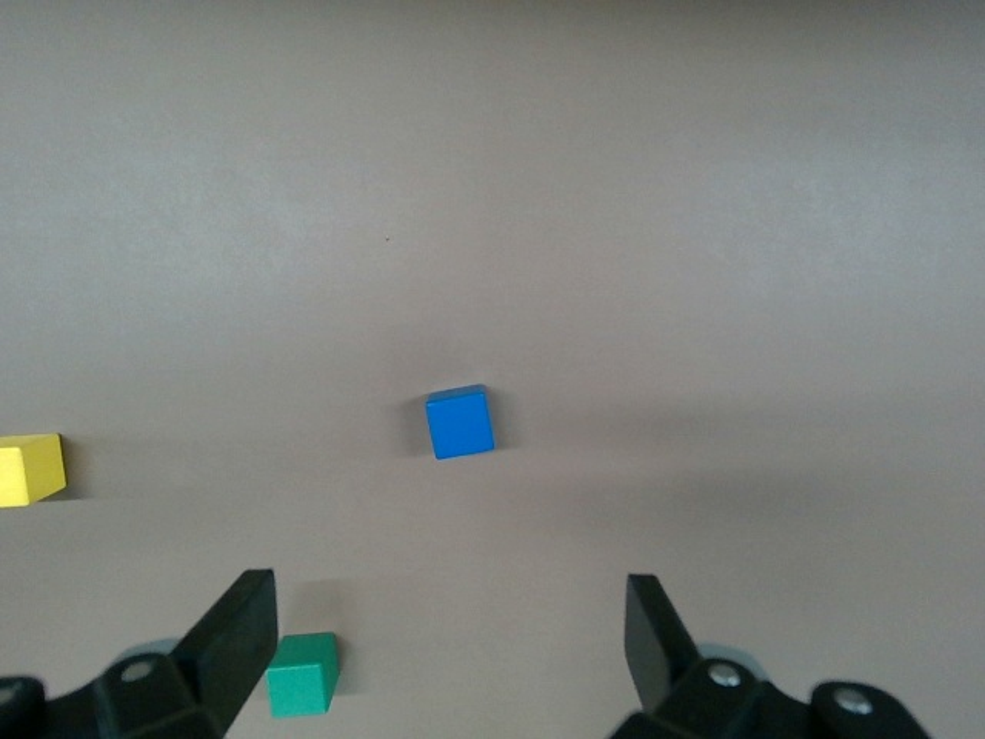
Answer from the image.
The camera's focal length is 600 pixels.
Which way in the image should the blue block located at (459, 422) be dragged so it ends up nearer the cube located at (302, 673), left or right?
Left.
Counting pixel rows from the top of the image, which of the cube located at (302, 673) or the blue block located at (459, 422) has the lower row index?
The blue block.
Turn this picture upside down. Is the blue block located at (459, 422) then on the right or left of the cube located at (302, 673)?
Left.
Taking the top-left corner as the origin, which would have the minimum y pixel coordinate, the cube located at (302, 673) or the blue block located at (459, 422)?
The blue block.
